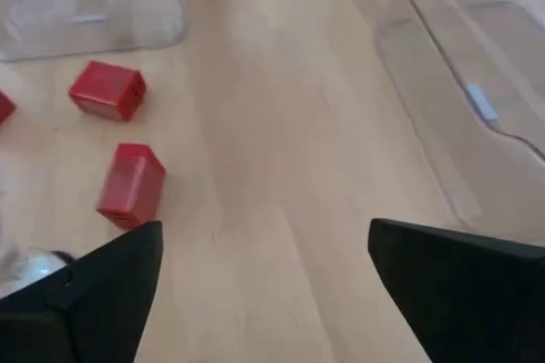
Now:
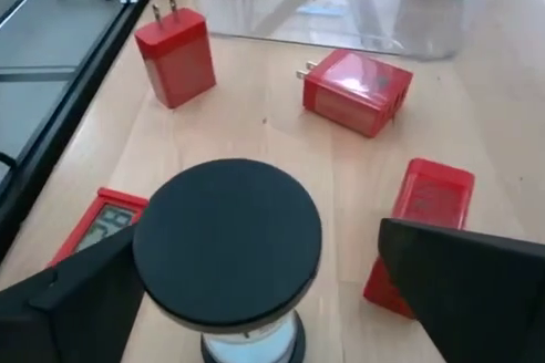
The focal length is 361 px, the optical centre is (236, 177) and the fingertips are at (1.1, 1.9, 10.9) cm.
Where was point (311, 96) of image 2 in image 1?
[80, 104]
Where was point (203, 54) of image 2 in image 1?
out of view
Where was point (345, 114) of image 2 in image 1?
[104, 110]
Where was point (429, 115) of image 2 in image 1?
[165, 92]
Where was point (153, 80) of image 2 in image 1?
out of view
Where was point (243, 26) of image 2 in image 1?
[26, 50]
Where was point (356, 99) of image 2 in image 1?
[102, 101]
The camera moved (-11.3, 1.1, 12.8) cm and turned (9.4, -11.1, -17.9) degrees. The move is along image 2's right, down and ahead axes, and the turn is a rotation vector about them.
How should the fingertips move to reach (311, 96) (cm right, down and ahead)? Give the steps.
In image 1: (80, 104)
Lens distortion: small
Corrected for the turn = (80, 104) rotated by (-9.4, 11.1, 17.9) degrees = (178, 136)
Disparity in x = 178 − 311 = -133 px
Pixels from centre = 178 − 236 = -58 px
Depth = (focal length × move right − pixels from centre × move ahead) ÷ disparity = (361 × (-11.3) − (-58) × 12.8) ÷ (-133) = (-4079.3 − (-742.4)) ÷ (-133) = -3336.9 ÷ (-133) = 25.1 cm
Right of the camera = (x − centre x) × depth ÷ focal length = (311 − 236) × 25.1 ÷ 361 = 5.2 cm
Down from the camera = (y − centre y) × depth ÷ focal length = (96 − 177) × 25.1 ÷ 361 = -5.6 cm
Offset = (right, down, depth) − fingertips = (5.2, -5.6, 25.1) − (1.1, 1.9, 10.9) = (4.1, -7.5, 14.2) cm
Would closing now pinch that exact spot? no
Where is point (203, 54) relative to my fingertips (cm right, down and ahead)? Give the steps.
In image 1: out of view, so can't triangulate
Estimated depth ≈ 26.3 cm
Right of the camera = (x − centre x) × depth ÷ focal length = (203 − 236) × 26.3 ÷ 361 = -2.4 cm
Down from the camera = (y − centre y) × depth ÷ focal length = (54 − 177) × 26.3 ÷ 361 = -9.0 cm
Offset = (right, down, depth) − fingertips = (-2.4, -9.0, 26.3) − (1.1, 1.9, 10.9) = (-3.5, -10.9, 15.4) cm
Would closing now pinch that exact spot? no
